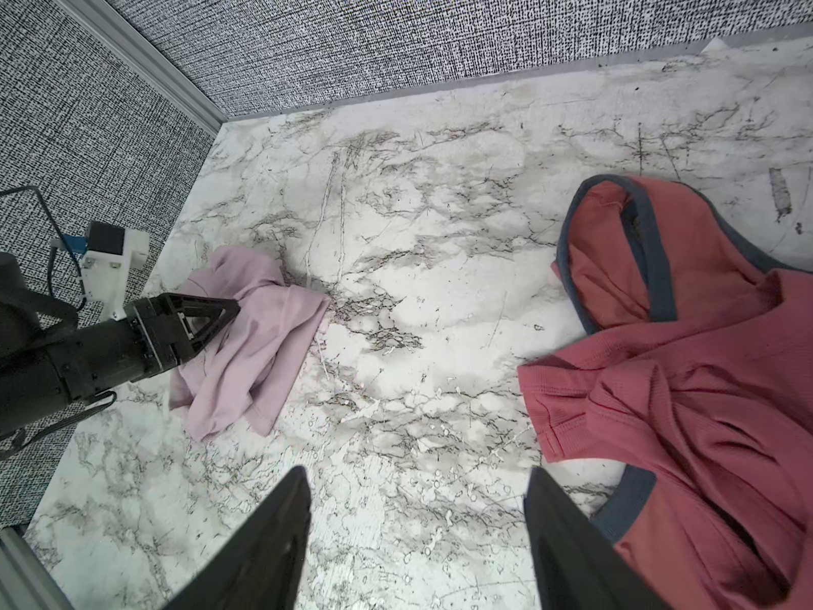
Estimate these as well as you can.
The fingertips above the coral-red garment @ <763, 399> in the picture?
no
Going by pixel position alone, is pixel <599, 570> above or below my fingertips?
below
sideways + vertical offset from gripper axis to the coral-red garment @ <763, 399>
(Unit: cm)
right: 19.4 cm / down: 4.8 cm
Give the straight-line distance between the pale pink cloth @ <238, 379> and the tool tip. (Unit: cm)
approximately 35.6 cm
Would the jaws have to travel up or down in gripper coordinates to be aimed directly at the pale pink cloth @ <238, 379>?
down
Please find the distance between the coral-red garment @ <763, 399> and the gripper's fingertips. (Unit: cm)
approximately 21.6 cm
